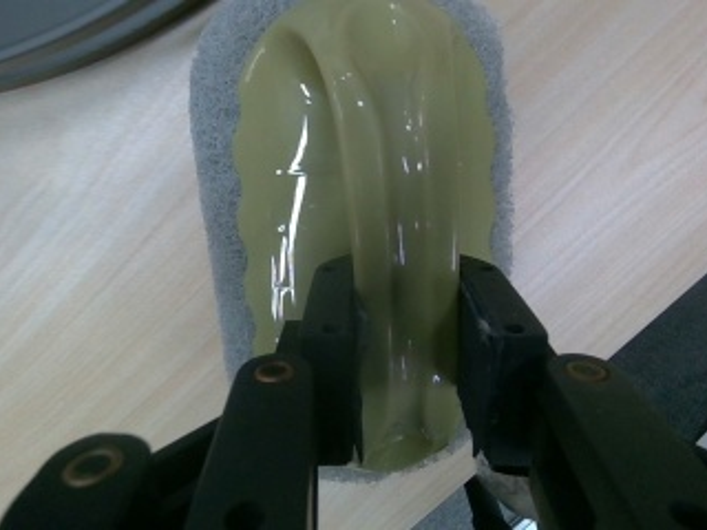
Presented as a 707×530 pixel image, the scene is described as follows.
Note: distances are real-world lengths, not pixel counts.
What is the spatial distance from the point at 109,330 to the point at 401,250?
0.495 feet

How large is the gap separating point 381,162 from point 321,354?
3.7 centimetres

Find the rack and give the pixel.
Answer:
[12, 38]

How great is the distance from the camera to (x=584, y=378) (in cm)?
7.0

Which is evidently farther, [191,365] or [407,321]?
[191,365]

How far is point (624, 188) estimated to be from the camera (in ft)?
0.683

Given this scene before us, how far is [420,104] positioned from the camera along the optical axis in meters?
0.091

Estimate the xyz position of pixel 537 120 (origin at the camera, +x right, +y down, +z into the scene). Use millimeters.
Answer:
(75, -59, 194)

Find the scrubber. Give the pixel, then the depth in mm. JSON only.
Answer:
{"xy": [365, 142], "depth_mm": 88}

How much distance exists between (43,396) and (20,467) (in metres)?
0.037

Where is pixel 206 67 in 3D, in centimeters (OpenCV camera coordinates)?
(-4.1, -5.5, 13.4)

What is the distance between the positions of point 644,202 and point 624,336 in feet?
0.218

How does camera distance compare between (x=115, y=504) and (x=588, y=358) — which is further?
(x=588, y=358)

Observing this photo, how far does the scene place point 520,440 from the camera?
0.080 meters

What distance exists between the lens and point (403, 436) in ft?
0.330

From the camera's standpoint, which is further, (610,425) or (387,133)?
(387,133)

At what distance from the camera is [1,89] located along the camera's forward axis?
0.160m

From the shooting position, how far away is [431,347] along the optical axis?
0.314 feet

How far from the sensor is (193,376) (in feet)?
0.675
